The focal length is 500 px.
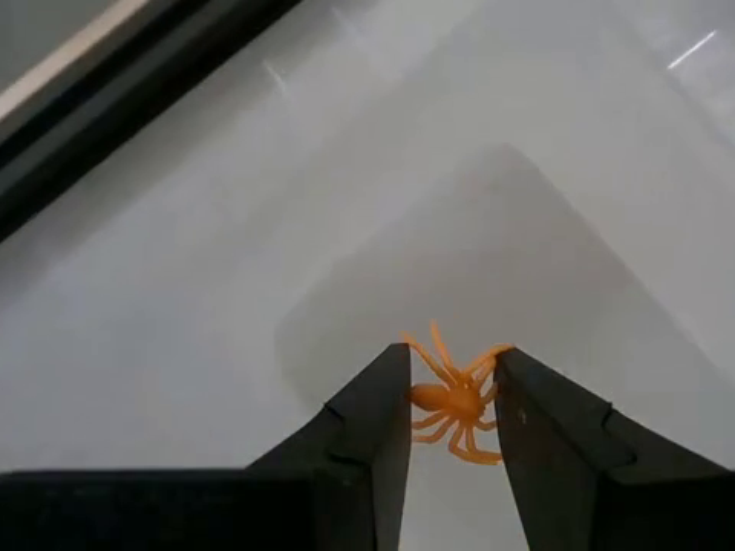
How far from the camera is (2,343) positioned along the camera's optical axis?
172 millimetres

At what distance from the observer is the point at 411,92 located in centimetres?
16.2

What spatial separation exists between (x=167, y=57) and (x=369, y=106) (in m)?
0.063

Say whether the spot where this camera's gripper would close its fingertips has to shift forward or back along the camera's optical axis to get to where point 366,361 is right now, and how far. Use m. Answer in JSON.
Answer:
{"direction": "forward", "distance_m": 0.050}

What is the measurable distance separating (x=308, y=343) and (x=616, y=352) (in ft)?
0.322

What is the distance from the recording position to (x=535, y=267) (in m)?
0.155

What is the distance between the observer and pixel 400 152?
16.1 centimetres

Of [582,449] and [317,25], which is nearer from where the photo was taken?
[582,449]

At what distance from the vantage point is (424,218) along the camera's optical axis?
0.523 ft

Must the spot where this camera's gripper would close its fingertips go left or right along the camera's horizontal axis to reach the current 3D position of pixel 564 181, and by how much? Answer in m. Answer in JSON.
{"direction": "right", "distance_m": 0.044}

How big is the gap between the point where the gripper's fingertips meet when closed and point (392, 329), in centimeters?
5.2

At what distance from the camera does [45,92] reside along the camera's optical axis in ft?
0.527

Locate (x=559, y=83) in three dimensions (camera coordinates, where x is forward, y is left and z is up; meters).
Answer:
(0.157, -0.063, 0.063)

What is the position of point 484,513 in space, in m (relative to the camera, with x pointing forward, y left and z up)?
(0.153, -0.037, -0.075)

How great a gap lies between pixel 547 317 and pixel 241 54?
13.2cm

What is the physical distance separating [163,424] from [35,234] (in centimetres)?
7.6

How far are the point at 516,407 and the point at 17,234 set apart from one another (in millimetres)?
171

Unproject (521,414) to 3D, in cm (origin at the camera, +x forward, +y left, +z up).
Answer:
(8.3, -2.7, -2.4)

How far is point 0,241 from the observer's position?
173 mm

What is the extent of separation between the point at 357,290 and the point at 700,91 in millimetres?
129

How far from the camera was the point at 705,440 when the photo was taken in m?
0.147

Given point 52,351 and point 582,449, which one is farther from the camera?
point 52,351

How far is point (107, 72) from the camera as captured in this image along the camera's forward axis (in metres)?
0.159

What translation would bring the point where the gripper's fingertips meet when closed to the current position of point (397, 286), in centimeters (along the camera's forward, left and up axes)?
(5.1, 0.9, 1.6)
